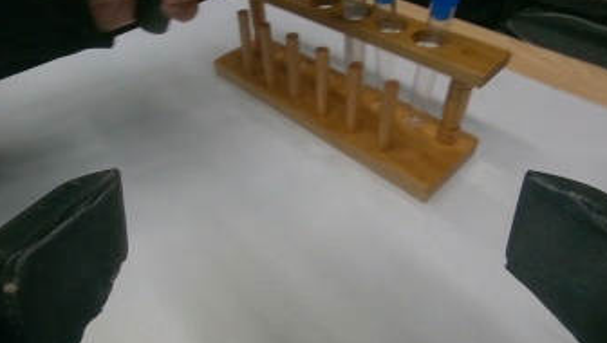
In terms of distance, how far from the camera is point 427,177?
0.269m

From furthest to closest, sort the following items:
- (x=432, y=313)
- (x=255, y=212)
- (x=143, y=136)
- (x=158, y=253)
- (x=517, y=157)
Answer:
(x=143, y=136)
(x=517, y=157)
(x=255, y=212)
(x=158, y=253)
(x=432, y=313)

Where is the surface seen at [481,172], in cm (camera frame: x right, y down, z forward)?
(12.7, 0.0, 29.2)

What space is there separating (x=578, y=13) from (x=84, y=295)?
2.113 metres

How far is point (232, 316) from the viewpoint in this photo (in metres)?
0.221

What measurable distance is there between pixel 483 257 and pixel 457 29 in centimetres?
32.5

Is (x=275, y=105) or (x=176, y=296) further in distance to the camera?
(x=275, y=105)

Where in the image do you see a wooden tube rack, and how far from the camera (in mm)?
[398, 150], 287 mm

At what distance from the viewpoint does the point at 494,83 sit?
1.195ft

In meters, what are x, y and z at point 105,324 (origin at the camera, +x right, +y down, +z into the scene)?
(-0.113, 0.087, 0.217)

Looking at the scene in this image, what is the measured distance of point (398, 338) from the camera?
0.699ft

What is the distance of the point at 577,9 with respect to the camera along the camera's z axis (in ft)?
5.613

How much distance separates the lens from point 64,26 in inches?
8.70

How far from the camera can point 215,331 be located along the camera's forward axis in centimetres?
21.5

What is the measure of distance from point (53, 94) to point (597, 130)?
48.2cm

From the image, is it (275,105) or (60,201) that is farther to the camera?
(275,105)

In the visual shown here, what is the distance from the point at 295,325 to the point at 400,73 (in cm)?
26.2

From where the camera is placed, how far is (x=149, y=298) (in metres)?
0.228
